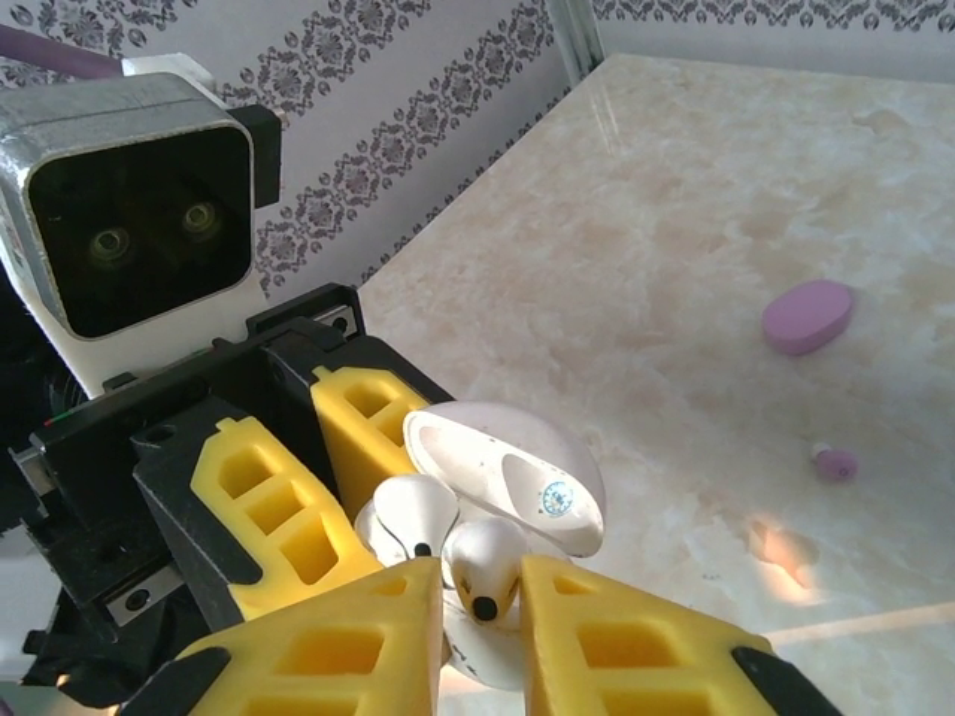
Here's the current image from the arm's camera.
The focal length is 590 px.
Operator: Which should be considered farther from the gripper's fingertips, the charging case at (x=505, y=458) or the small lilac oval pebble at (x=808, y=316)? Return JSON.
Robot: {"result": "small lilac oval pebble"}
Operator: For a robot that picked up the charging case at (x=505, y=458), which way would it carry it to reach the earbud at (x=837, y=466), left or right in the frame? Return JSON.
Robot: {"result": "right"}
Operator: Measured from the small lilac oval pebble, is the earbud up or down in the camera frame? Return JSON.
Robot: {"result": "down"}
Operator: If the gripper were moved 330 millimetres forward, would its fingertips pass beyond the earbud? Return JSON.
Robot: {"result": true}
